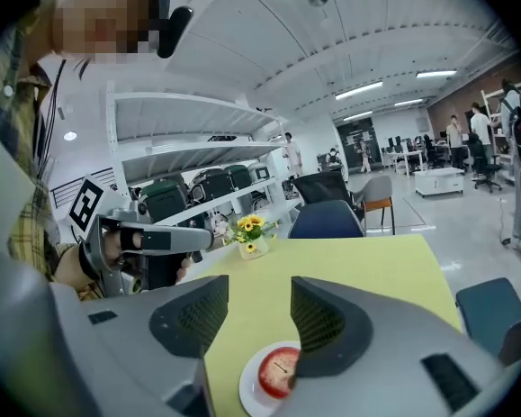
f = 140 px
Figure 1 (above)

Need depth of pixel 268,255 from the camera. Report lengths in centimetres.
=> 54
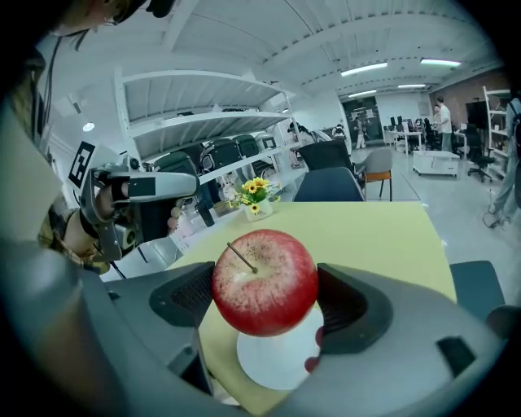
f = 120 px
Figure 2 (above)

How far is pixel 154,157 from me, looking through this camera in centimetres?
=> 92
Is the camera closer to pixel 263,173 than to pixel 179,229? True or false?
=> false
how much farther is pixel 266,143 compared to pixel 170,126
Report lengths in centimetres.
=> 84
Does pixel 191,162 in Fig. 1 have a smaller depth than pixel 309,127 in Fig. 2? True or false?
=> true
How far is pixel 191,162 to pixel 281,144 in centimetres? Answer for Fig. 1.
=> 117
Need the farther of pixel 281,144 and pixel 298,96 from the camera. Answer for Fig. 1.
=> pixel 298,96
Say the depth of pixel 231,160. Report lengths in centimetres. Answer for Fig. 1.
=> 186
